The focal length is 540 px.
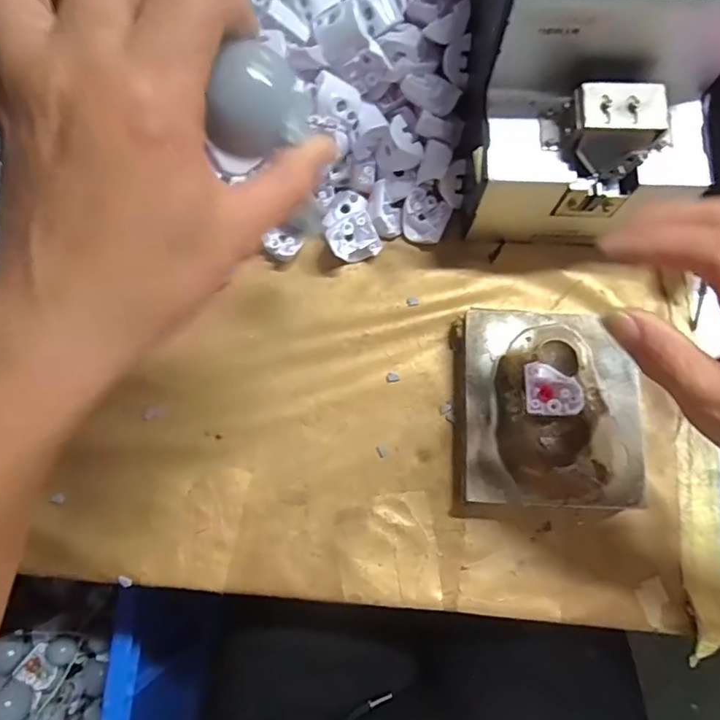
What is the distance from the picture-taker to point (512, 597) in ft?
1.03

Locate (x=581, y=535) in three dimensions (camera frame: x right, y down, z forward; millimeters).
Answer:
(134, 106, 325)

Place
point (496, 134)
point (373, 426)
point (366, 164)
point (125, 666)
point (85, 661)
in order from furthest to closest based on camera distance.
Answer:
point (85, 661) > point (125, 666) > point (366, 164) > point (373, 426) > point (496, 134)

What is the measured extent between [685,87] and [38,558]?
47.2 cm

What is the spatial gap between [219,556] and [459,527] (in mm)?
145

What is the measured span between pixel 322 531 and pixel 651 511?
19.8cm

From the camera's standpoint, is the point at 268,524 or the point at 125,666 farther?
the point at 125,666

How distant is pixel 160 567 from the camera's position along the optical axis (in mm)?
323

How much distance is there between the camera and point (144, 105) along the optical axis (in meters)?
0.14

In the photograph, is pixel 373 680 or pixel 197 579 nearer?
pixel 197 579

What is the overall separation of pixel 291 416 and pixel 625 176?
0.795 feet

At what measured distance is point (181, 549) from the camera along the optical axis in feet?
1.07

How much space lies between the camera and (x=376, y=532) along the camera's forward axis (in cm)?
32.5

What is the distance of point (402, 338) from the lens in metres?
0.35

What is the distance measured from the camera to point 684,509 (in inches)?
12.75

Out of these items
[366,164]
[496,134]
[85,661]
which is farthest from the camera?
[85,661]

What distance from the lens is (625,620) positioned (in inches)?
12.32

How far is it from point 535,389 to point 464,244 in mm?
116

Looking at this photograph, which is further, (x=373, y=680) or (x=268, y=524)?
(x=373, y=680)

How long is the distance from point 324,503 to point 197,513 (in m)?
0.08

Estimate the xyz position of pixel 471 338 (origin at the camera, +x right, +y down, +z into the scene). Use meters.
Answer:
(0.068, -0.013, 0.329)

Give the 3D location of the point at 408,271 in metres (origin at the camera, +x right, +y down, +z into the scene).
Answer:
(0.033, -0.061, 0.366)

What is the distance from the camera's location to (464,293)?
362 millimetres
